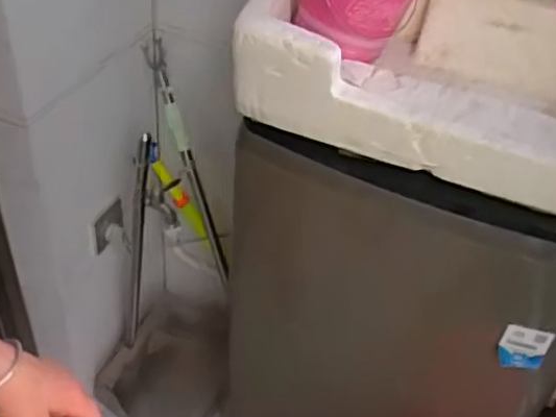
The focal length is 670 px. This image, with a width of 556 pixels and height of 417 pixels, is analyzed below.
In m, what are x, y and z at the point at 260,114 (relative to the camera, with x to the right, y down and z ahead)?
(-0.022, -0.119, 0.841)

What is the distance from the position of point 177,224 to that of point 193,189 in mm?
82

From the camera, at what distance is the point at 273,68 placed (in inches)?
30.25

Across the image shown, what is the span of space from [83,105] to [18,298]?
356 millimetres

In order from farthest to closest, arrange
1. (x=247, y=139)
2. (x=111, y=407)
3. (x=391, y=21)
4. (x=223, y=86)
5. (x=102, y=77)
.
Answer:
(x=111, y=407) > (x=223, y=86) > (x=102, y=77) > (x=247, y=139) > (x=391, y=21)

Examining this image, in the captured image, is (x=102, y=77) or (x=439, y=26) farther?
(x=102, y=77)

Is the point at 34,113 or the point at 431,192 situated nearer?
the point at 431,192

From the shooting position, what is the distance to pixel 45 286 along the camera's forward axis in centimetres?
124.9

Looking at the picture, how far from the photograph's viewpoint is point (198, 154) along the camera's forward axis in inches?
55.77

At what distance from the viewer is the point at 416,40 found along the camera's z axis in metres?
0.872

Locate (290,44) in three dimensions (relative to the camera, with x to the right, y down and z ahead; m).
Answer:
(0.014, -0.186, 0.752)

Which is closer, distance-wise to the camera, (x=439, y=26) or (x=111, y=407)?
(x=439, y=26)

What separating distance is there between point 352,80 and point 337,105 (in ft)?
0.159

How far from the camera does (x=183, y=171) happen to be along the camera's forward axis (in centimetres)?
136.4

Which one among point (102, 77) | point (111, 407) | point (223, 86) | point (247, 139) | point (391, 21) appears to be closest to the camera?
point (391, 21)

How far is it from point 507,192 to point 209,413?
3.248 ft

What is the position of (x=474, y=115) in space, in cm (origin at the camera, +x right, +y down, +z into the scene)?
(23.3, -11.1, 77.6)

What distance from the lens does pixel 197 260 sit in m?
1.458

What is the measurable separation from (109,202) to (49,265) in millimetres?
147

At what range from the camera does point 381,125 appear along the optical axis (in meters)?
0.770

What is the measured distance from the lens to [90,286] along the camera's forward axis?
4.428 ft

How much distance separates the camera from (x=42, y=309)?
1262mm

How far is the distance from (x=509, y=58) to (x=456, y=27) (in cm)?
8.0
